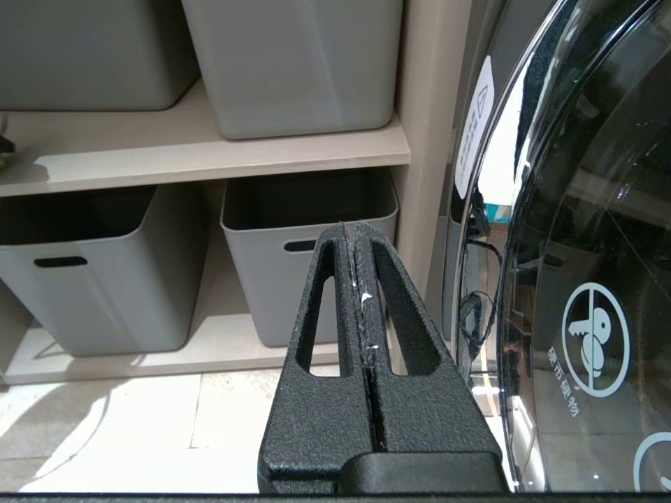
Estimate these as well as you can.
As far as I can tell, the spot at pixel (x=298, y=164) is 0.547 meters from the camera.
The z-distance from the camera to the spot at pixel (x=14, y=163) is 0.565 meters.
Of the spot at pixel (x=250, y=275) and the spot at pixel (x=62, y=158), nearest the camera position is the spot at pixel (x=62, y=158).
The range from the camera to the spot at pixel (x=9, y=433) is 0.743 meters.
The real-world distance between the spot at pixel (x=49, y=207) and the spot at pixel (x=9, y=433) is approximately 0.398 meters.
The distance between the lens and the spot at pixel (x=49, y=207) is 0.758 meters.
Straight-line distance, the spot at pixel (x=14, y=163) to the spot at pixel (x=62, y=158): 0.063 meters.
